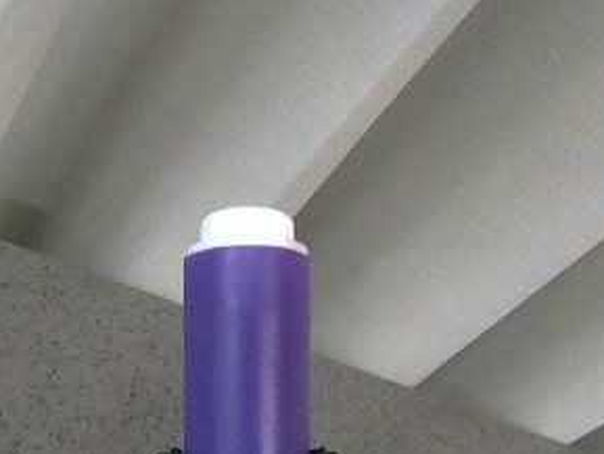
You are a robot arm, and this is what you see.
### I'm trying to tell which is farther from the camera, the point at (356, 28) or the point at (383, 316). Answer in JSON.
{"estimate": "point at (383, 316)"}

### Distance from the point at (598, 180) to the point at (356, 28)? I need it in inches. Answer in JSON.
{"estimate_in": 5.3}

### what is distance of the point at (5, 417) to the camera
I need it in inches. Answer in JSON.
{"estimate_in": 10.7}

### What distance is the point at (598, 180) from the camera at? I need it in inches. Answer in JSON.
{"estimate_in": 14.9}

